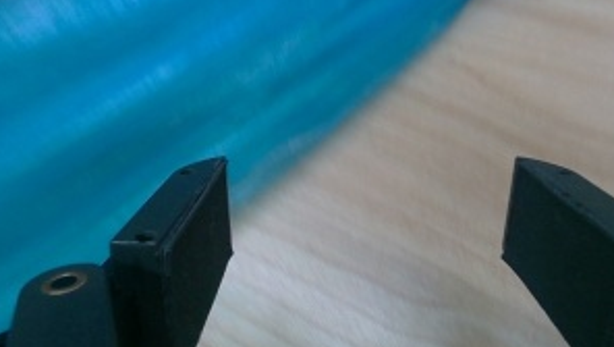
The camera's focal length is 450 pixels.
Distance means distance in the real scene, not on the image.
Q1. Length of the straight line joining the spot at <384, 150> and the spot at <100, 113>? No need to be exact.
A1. about 115 mm

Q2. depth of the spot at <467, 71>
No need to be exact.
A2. about 186 mm

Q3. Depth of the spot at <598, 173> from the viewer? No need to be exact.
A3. about 155 mm

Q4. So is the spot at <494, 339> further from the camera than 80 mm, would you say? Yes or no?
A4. yes

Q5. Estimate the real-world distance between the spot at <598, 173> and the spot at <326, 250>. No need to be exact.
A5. about 101 mm

